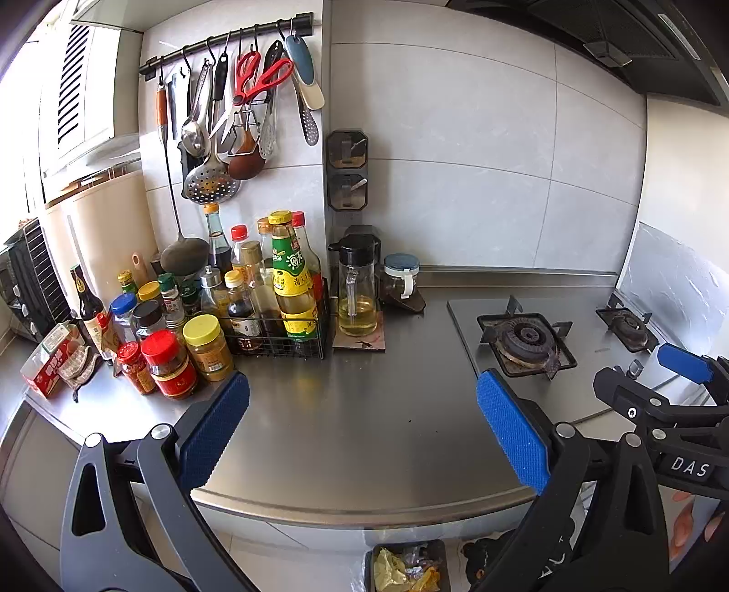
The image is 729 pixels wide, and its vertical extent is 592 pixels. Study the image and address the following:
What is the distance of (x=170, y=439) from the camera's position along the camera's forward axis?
0.061 meters

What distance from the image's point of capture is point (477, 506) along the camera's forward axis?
0.873ft

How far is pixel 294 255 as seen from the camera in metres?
0.426

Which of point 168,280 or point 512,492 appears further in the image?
point 168,280

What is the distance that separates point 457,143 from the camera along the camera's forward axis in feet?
1.900

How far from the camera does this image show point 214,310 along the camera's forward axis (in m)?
0.472

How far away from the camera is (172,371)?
370 millimetres

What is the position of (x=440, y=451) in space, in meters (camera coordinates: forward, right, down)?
(0.349, 0.111, 0.230)

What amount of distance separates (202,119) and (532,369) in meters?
0.792

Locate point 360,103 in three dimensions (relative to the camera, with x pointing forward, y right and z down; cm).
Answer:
(53.2, -0.9, -43.0)

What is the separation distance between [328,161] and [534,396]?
0.600 metres

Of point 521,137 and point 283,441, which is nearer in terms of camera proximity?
point 283,441

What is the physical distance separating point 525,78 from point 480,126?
212 mm

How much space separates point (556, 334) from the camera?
1.763 ft

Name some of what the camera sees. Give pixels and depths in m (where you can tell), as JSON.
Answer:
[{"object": "steel countertop", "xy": [355, 410], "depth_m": 0.418}, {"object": "small blue-lidded jar", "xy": [400, 280], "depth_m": 0.628}, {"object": "black wire rack", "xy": [276, 342]}]

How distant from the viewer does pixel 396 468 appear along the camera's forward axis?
1.081 feet

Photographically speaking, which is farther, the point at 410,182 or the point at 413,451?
the point at 410,182

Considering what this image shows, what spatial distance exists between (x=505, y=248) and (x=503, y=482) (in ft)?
2.039
